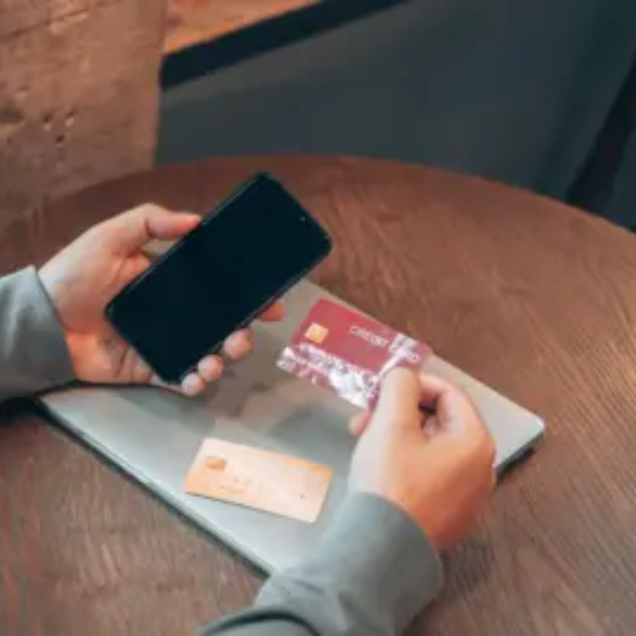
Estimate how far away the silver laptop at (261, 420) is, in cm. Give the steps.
Edge pixels: (41, 398), (544, 426)
Real span ~ 32.6 cm
Apparent span = sqrt((544 - 41)**2 + (426 - 398)**2) = 504 px
Focal length ~ 1390 px
Distance from the camera = focal length * real span / apparent span = 1390 * 32.6 / 504 = 89.9 cm
